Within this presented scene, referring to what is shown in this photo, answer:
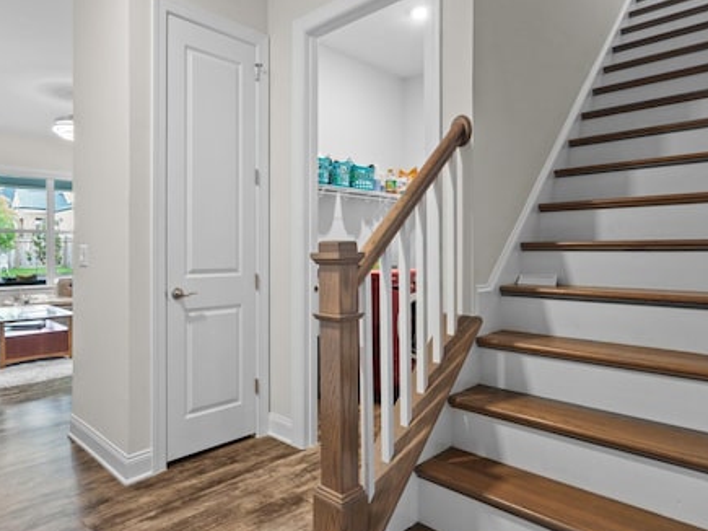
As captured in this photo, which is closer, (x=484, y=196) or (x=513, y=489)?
(x=513, y=489)

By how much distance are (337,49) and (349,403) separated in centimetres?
400

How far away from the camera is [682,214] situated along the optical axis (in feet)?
7.33

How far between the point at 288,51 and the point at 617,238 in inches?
77.7

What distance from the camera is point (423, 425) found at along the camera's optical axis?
1.80m

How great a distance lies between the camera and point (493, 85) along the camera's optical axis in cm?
221

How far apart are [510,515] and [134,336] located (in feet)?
5.84

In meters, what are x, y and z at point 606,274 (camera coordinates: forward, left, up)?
(2.23, -1.05, -0.03)

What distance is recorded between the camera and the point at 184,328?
2.57 m

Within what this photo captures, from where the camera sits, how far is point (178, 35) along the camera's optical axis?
249 centimetres

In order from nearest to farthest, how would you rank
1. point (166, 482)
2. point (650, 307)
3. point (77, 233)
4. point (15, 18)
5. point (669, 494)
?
point (669, 494), point (650, 307), point (166, 482), point (77, 233), point (15, 18)

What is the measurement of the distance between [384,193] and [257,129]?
5.70ft

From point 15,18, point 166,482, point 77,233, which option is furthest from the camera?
point 15,18

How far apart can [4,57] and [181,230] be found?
11.1 feet

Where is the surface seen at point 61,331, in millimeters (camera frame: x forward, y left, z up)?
(4723, 2917, -654)

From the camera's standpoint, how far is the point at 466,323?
2.10 metres

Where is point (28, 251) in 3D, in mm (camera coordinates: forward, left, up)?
(7370, 5111, 218)

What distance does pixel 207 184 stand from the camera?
2662 millimetres

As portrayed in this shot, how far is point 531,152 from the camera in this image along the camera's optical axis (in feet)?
8.28

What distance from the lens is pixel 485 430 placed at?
6.08ft

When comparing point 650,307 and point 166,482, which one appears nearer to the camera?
point 650,307

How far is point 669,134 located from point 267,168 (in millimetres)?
2085

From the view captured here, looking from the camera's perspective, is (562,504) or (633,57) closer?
(562,504)
